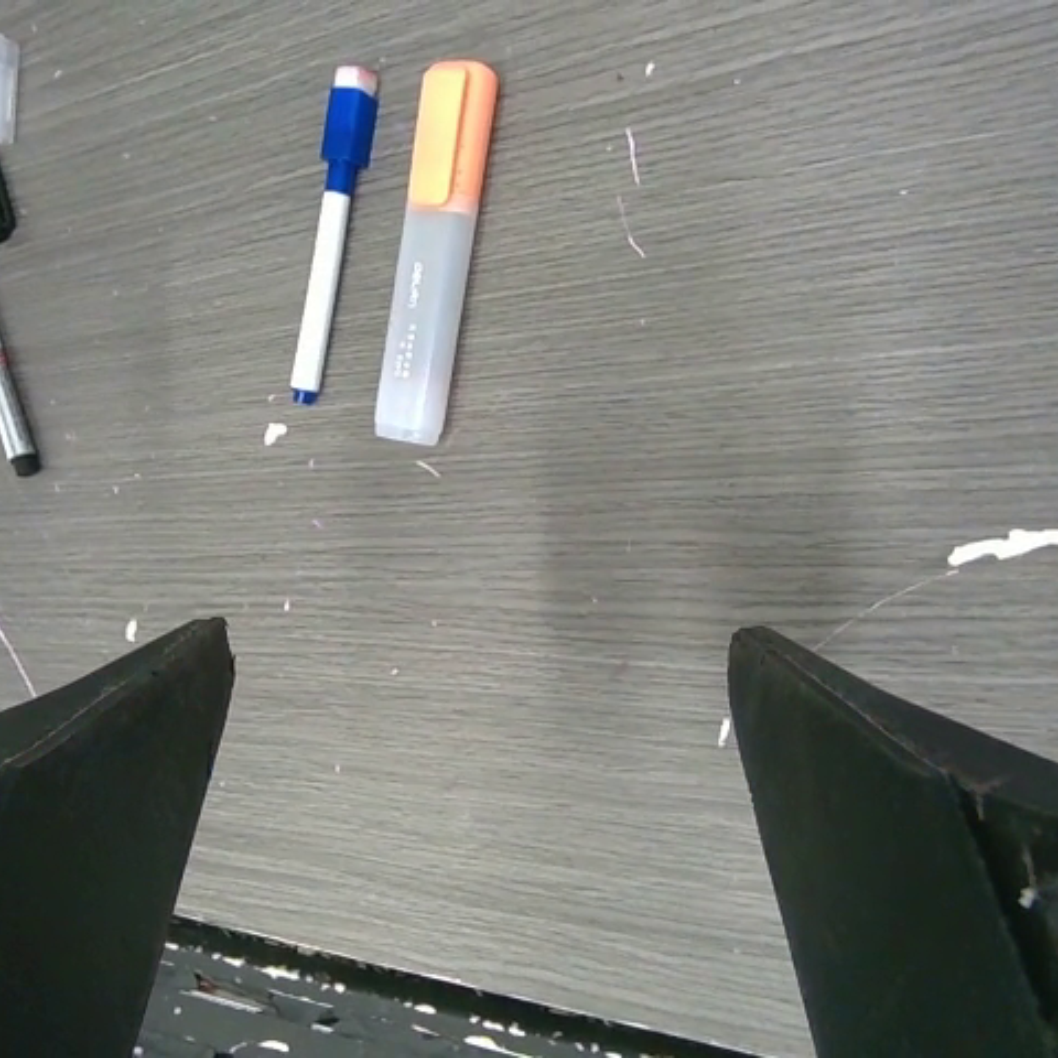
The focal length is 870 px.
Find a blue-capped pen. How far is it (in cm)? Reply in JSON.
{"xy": [351, 115], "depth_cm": 28.0}
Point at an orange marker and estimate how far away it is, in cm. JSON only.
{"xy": [448, 148], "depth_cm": 26.0}
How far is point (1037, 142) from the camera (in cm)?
21.1
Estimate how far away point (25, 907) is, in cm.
8.5
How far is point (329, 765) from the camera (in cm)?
31.1
